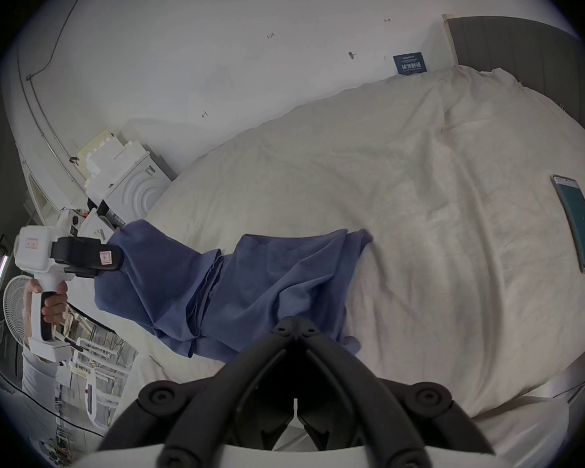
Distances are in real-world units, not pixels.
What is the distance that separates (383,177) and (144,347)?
1.881 feet

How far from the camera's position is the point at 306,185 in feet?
1.131

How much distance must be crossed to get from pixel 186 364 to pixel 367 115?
2.174 feet

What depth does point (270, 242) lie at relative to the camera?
11.20 inches

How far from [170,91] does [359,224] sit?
4.968 ft

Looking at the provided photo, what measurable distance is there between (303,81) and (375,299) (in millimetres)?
1131

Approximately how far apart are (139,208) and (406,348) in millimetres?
1579

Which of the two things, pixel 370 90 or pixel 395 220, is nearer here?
pixel 395 220

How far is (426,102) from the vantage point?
0.341 m

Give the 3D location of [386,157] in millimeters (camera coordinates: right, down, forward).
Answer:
(158, -130, 284)

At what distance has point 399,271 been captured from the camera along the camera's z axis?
178 millimetres

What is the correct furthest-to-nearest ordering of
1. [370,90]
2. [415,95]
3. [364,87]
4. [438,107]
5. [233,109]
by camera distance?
[233,109] → [364,87] → [370,90] → [415,95] → [438,107]

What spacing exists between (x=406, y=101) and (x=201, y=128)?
128.3 cm

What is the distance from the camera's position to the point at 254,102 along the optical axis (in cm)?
98.0

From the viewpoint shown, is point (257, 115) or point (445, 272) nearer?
point (445, 272)

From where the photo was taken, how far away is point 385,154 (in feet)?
0.949

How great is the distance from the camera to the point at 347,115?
493 millimetres

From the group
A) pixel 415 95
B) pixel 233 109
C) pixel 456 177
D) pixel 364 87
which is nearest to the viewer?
pixel 456 177

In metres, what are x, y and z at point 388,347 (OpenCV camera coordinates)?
(0.086, 0.103, 0.141)

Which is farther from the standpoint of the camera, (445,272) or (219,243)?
(219,243)

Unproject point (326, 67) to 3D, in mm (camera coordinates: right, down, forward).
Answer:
(175, -887, 767)

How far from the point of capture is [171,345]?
0.768 feet

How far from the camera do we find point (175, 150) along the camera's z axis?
4.306 ft
